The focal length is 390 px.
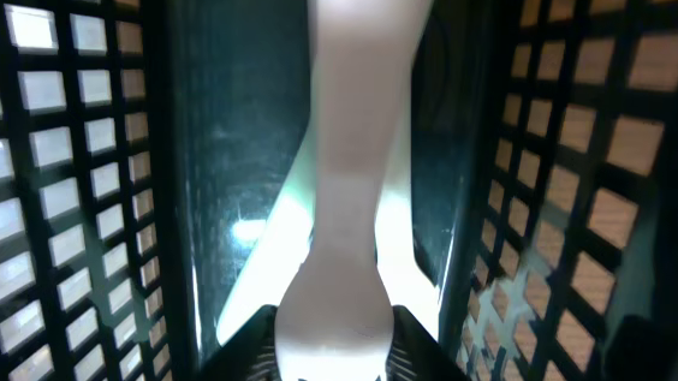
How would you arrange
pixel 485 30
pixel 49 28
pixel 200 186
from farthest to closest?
pixel 200 186 > pixel 485 30 > pixel 49 28

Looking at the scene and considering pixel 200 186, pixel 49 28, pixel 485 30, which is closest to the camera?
pixel 49 28

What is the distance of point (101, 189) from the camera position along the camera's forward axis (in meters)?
0.103

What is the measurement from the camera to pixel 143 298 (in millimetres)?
127

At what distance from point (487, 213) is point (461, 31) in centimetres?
5.7

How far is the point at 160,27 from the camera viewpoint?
121 millimetres

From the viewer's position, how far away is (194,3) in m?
0.121

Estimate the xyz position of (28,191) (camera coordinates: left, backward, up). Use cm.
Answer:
(6.6, -8.1, 0.0)

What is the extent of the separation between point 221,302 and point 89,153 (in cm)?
8.1

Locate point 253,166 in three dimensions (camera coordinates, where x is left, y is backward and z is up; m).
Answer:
(0.030, -0.137, 0.008)

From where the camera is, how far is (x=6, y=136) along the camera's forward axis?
0.075 metres

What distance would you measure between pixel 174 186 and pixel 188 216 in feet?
0.042

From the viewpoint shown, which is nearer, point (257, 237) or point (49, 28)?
point (49, 28)

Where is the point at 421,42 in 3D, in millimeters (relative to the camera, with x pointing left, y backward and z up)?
(-25, -121, 46)

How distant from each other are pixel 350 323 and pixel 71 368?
0.238ft

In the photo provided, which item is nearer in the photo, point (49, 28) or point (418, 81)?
point (49, 28)

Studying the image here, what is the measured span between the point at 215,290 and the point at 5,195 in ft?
0.290

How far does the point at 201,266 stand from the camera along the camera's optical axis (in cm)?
15.1

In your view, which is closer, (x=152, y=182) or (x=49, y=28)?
(x=49, y=28)

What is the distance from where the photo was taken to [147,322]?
0.130 metres

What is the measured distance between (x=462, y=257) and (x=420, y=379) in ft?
0.248

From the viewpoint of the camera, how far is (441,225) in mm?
138

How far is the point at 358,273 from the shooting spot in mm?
94
